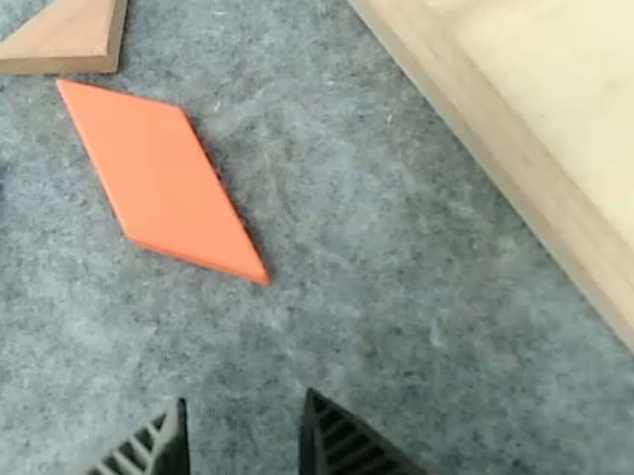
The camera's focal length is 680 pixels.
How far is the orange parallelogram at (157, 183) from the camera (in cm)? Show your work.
Physical span: about 2.7 cm
Edges: (113, 207), (208, 157)
Apparent span = sqrt((208 - 113)^2 + (207 - 157)^2) = 107 px
Distance = focal length * physical span / apparent span = 680 * 2.7 / 107 = 17.2 cm
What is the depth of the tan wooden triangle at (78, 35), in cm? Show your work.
Physical span: about 2.6 cm
Edges: (51, 2), (107, 72)
Apparent span = sqrt((107 - 51)^2 + (72 - 2)^2) = 90 px
Distance = focal length * physical span / apparent span = 680 * 2.6 / 90 = 19.6 cm
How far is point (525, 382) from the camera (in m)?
0.156
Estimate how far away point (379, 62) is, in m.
0.177
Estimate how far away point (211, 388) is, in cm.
16.6
